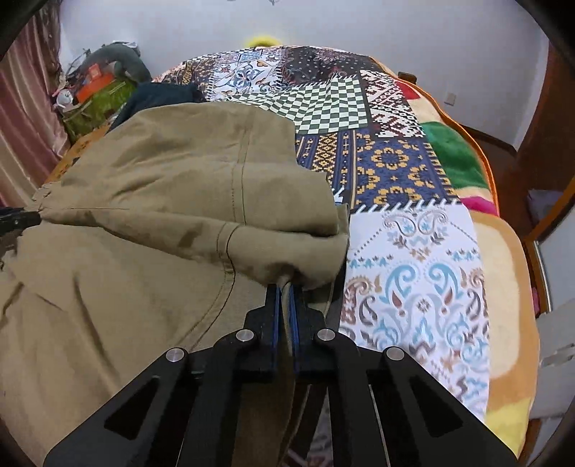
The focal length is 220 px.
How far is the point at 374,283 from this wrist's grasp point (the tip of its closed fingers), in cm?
6.0

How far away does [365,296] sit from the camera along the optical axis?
132 mm

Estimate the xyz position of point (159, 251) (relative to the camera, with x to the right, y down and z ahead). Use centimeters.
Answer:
(-8.3, 0.9, 13.4)

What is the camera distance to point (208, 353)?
71 millimetres

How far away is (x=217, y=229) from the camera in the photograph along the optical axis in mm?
130

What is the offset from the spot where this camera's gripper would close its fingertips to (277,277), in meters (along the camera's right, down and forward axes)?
(-0.003, -0.015, -0.009)

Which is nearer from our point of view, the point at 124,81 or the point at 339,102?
the point at 339,102

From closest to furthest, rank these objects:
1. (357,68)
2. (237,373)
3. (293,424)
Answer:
(237,373) → (293,424) → (357,68)

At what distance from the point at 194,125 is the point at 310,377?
0.253 m

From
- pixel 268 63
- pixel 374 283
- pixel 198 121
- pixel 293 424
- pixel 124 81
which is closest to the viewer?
pixel 293 424

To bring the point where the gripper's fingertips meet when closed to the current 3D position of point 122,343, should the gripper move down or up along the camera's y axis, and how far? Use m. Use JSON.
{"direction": "down", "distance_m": 0.023}

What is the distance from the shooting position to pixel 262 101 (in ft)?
1.172

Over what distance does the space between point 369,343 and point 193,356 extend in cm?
9.6

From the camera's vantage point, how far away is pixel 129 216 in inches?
5.26

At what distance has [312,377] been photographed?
6.3 cm

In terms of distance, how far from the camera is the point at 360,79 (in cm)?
33.5

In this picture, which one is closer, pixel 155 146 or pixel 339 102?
pixel 155 146

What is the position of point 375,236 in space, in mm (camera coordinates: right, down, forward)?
(69, -1, 153)

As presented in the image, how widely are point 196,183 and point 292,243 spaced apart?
84mm

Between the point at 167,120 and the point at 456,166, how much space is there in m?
0.332

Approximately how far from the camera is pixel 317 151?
10.33 inches

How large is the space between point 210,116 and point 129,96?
63.39 inches

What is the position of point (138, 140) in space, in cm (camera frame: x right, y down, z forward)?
(-14.1, -9.6, 17.0)

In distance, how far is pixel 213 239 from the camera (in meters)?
0.129

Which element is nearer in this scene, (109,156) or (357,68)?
(109,156)

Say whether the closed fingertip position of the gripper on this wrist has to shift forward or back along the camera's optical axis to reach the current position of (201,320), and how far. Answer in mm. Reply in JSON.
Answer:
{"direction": "back", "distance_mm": 20}

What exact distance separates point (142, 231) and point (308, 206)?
0.376 ft
